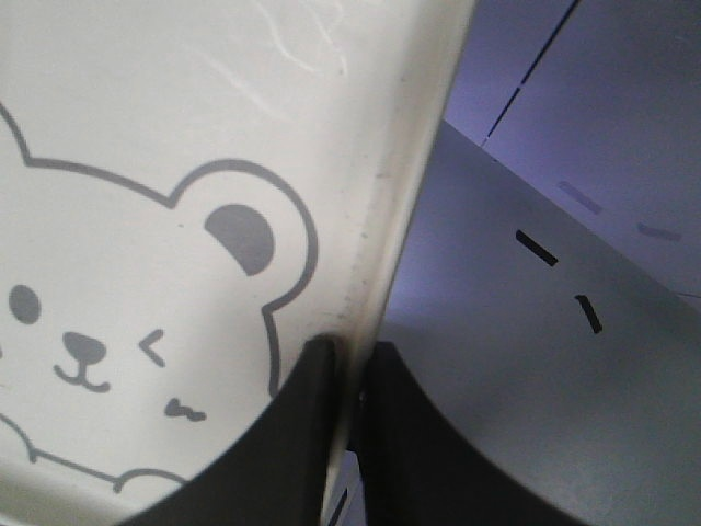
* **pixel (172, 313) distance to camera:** 12.5 cm
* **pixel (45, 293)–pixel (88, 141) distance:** 3.9 cm
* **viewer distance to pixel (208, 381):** 12.8 cm
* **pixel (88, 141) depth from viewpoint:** 11.9 cm
